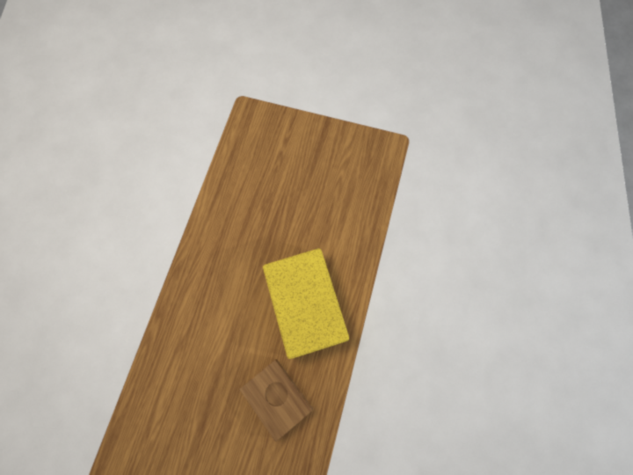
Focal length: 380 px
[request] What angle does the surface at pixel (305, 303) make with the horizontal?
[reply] 0°
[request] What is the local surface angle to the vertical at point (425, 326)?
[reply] 90°
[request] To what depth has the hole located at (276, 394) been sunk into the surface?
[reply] 5 mm
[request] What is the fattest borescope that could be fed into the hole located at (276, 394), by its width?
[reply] 26 mm
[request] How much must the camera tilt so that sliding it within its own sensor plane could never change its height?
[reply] 15°
